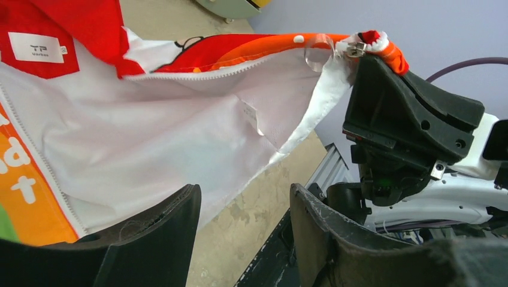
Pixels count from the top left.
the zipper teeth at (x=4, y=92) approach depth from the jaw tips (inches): 5.7
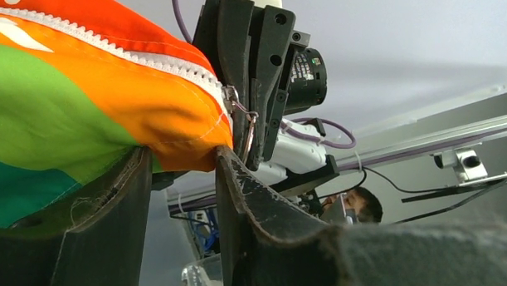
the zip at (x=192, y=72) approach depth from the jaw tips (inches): 0.8
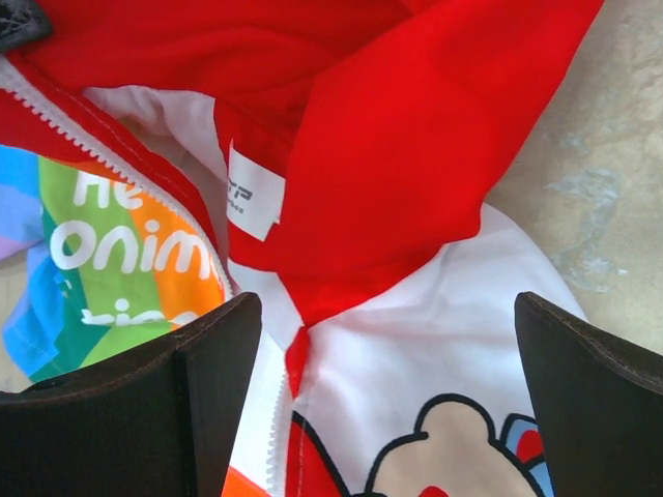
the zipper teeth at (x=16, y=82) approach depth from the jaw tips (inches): 3.1
